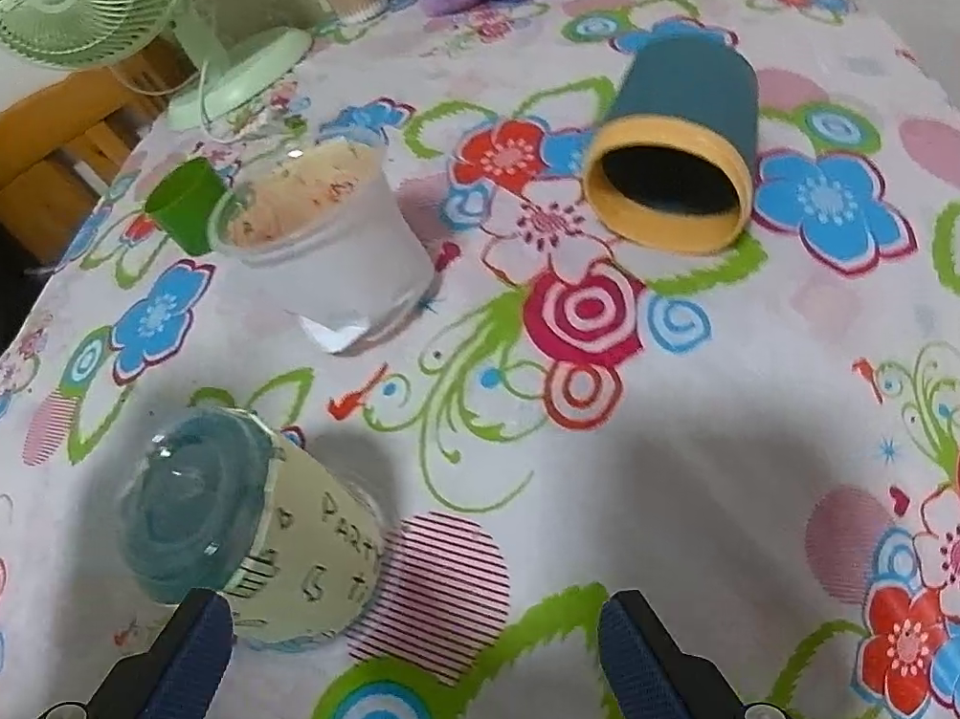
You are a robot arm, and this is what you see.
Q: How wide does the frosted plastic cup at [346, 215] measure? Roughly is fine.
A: 6 cm
